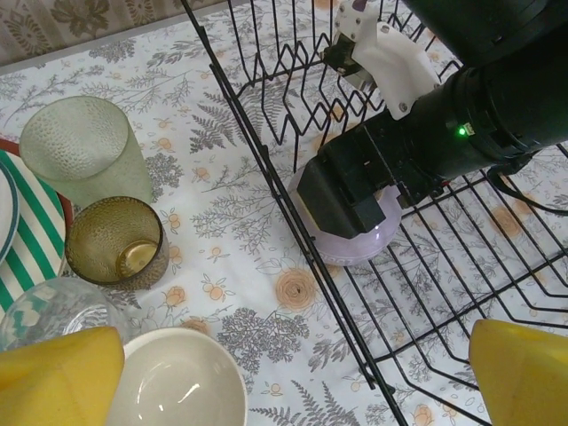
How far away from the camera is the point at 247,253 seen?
356 mm

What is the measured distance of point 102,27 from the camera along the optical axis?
0.47m

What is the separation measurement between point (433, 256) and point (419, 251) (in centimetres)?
1.6

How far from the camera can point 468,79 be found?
0.587 ft

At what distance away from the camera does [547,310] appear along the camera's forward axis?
32.9cm

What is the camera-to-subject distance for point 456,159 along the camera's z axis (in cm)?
19.8

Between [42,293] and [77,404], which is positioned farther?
[42,293]

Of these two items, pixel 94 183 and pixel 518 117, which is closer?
pixel 518 117

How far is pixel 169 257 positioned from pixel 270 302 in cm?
10.7

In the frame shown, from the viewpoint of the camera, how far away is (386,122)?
216 mm

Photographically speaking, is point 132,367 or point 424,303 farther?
point 424,303

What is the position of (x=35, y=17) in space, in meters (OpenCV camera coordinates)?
(-0.306, -0.238, 0.416)

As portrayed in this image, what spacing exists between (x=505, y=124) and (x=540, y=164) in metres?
0.35

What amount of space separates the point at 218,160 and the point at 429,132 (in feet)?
0.83

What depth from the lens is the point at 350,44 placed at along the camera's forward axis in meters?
0.22

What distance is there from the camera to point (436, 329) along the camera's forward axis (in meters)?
0.34

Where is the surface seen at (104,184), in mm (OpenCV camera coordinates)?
(-140, -22, 263)
